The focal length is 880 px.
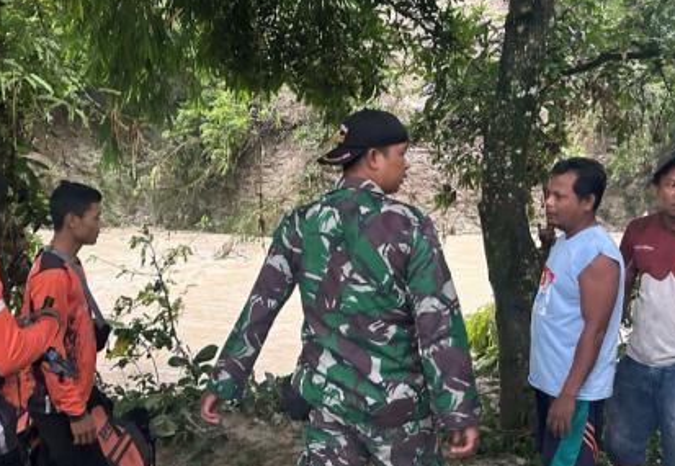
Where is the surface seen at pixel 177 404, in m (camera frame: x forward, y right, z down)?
(5.08, -0.93, 0.99)

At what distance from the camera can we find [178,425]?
4.81 meters

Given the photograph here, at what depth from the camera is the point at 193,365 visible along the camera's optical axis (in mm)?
5271

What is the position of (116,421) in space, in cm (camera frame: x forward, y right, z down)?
(357, -90, 76)

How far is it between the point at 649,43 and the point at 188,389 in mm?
3264

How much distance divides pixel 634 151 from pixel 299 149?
654cm

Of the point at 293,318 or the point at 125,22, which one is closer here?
the point at 125,22

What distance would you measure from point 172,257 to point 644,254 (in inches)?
121

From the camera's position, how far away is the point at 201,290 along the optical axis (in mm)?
12982

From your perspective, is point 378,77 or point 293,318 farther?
point 293,318

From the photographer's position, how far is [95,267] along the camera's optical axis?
1422 cm

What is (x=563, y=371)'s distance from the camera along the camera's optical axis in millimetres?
3258

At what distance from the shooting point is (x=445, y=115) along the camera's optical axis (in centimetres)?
552

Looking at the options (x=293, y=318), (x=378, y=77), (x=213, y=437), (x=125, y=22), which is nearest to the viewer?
(x=125, y=22)

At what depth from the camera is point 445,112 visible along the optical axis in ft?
17.9

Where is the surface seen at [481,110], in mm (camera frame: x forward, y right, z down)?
(5198, 842, -718)

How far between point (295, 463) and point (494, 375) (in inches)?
102

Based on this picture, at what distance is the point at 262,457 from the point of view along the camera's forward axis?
461cm

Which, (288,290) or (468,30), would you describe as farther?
(468,30)

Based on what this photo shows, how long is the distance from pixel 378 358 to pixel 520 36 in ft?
7.07

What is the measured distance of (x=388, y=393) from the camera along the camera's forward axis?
265cm

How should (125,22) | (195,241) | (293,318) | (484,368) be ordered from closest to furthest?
(125,22) → (484,368) → (293,318) → (195,241)

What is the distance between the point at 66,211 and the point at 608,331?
6.63 feet
